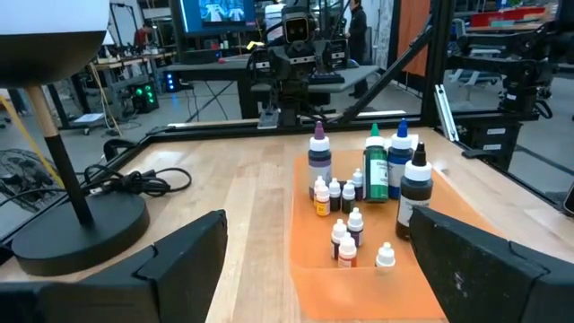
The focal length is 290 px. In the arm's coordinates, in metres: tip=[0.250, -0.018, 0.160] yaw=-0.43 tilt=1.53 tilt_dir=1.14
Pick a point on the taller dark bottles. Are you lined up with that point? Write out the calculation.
Taller dark bottles: at (415, 190)
Spot straight below the gripper: below the image
Offset right in the image ≈ 0.124 m
Offset up in the image ≈ 0.192 m
Image right, in the arm's axes = (cos(yaw), sin(yaw)) = (cos(-0.43), sin(-0.43)) = (0.909, -0.417)
Image up, in the arm's axes = (-sin(yaw), cos(yaw)) = (0.417, 0.909)
Move = offset right × image right + offset up × image up = 0.124 × (0.909, -0.417) + 0.192 × (0.417, 0.909) = (0.193, 0.123) m
New position = tip + move = (0.250, -0.018) + (0.193, 0.123) = (0.443, 0.105) m
Distance to move = √(0.193² + 0.123²) = 0.229 m
Lined up (within 0.02 m)? 0.229 ≥ 0.02, so no
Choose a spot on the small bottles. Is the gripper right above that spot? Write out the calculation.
Small bottles: at (345, 242)
Spot straight below the gripper: below the image
Offset right in the image ≈ 0.040 m
Offset up in the image ≈ 0.152 m
Image right, in the arm's axes = (cos(yaw), sin(yaw)) = (cos(-0.43), sin(-0.43)) = (0.909, -0.417)
Image up, in the arm's axes = (-sin(yaw), cos(yaw)) = (0.417, 0.909)
Move = offset right × image right + offset up × image up = 0.040 × (0.909, -0.417) + 0.152 × (0.417, 0.909) = (0.100, 0.121) m
New position = tip + move = (0.250, -0.018) + (0.100, 0.121) = (0.350, 0.103) m
Distance to move = √(0.100² + 0.121²) = 0.157 m
Lined up (within 0.02 m)? 0.157 ≥ 0.02, so no
